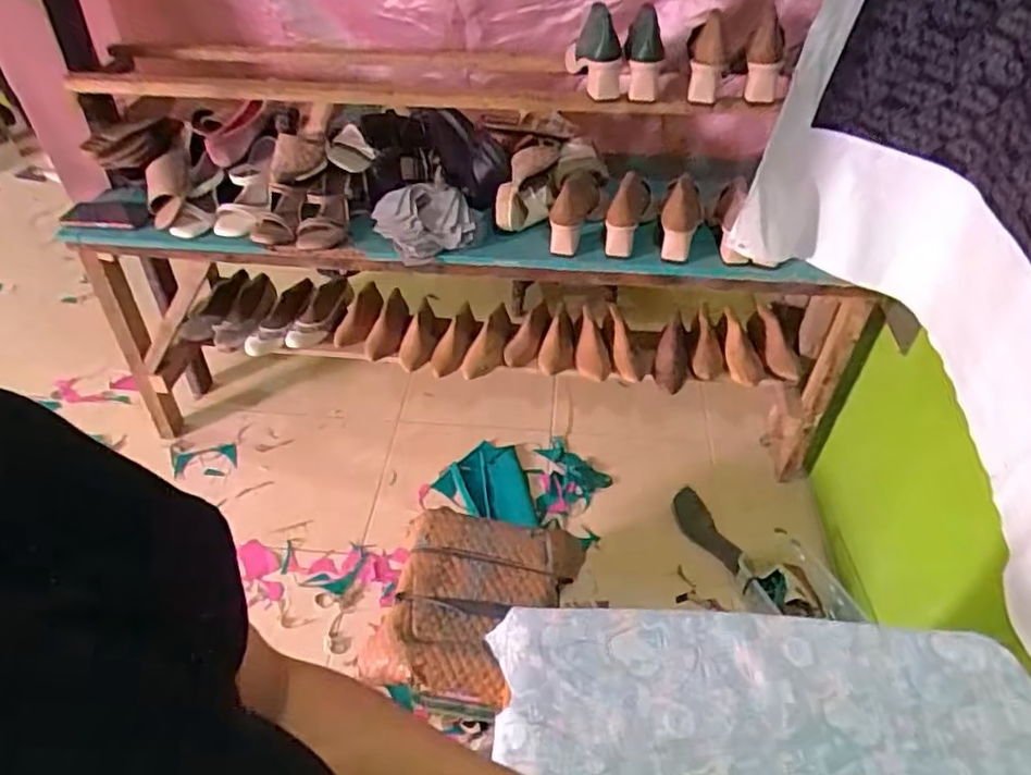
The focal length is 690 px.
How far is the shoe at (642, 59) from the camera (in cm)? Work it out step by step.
Opposite edges: (642, 6), (648, 102)
Real size across the view ≈ 15.7 cm
Size in pixels = sqrt((648 - 642)^2 + (102 - 6)^2) = 96 px
Depth = focal length * real size / size in pixels = 690 * 15.7 / 96 = 112.8 cm
